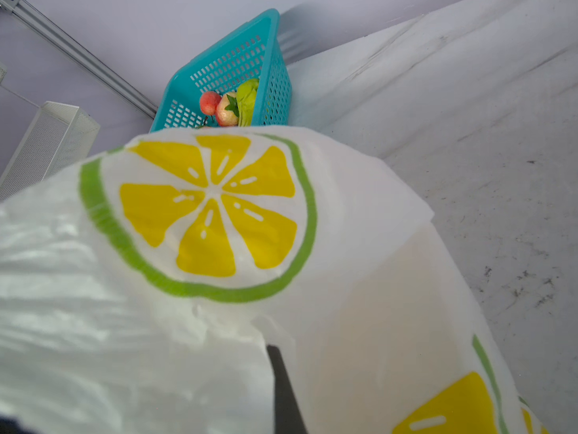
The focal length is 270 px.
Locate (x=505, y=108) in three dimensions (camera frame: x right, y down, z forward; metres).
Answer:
(0.204, -0.098, 0.277)

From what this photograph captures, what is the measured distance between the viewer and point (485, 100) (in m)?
0.288

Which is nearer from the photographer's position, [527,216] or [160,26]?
[527,216]

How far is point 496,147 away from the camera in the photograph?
0.270 metres

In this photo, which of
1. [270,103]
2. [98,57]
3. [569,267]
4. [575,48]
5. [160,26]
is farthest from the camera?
[98,57]

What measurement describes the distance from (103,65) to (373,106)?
0.696 meters

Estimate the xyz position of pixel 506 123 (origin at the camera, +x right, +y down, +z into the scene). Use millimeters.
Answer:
(201, -82, 272)

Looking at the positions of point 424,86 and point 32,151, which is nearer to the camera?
point 424,86

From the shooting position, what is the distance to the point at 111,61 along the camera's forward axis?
24.21 inches

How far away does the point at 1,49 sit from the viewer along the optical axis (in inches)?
19.27

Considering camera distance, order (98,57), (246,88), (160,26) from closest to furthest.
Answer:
(246,88)
(160,26)
(98,57)

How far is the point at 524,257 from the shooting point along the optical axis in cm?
23.3

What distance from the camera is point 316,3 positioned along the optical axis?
400 millimetres

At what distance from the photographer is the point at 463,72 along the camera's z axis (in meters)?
0.309

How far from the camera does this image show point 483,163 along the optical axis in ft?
0.886

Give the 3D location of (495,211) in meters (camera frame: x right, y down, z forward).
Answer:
(0.176, -0.006, 0.253)

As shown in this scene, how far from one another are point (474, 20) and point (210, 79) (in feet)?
1.287

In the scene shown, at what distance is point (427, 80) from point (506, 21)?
8.5cm

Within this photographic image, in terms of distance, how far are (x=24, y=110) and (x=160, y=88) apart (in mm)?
302

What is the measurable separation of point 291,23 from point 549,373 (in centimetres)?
49.3

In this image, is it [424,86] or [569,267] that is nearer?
[569,267]

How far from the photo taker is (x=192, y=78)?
48.4 cm

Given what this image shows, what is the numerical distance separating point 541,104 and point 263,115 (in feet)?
0.883
